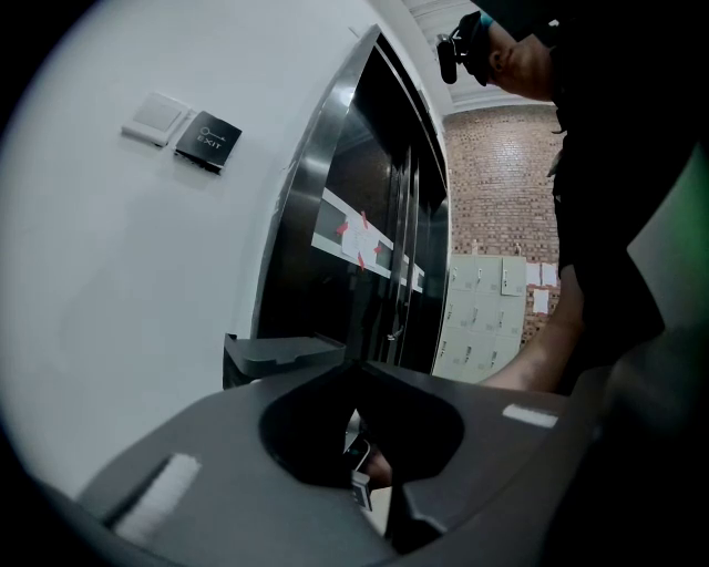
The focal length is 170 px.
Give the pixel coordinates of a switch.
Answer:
[156,116]

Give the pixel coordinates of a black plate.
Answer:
(208,141)

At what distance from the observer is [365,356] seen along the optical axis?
0.66 m

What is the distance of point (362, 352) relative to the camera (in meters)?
0.65

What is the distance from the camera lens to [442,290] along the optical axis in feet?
4.70
